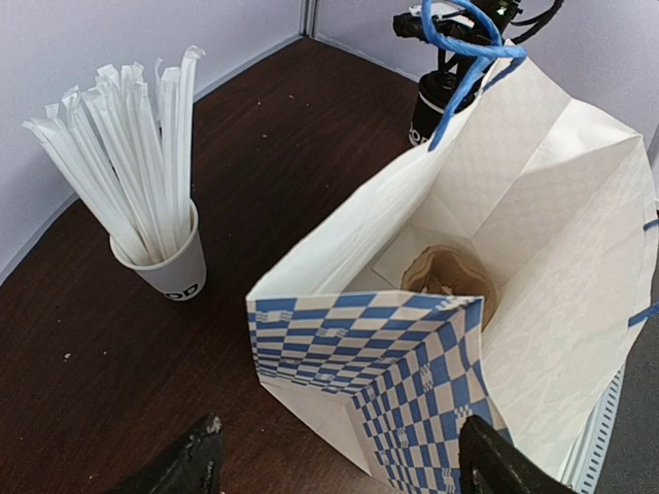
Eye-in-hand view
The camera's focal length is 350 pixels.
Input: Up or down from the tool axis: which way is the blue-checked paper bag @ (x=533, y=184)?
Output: Up.
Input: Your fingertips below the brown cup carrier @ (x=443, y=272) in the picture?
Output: Yes.
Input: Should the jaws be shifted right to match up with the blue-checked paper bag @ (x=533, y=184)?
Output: Yes.
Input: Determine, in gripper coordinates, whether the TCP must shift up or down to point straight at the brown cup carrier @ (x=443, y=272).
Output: Down.
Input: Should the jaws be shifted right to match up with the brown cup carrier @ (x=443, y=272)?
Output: Yes.
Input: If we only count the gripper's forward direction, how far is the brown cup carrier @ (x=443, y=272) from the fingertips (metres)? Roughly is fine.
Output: 0.30 m.
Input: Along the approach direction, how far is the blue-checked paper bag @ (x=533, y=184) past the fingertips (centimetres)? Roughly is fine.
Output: 21 cm.
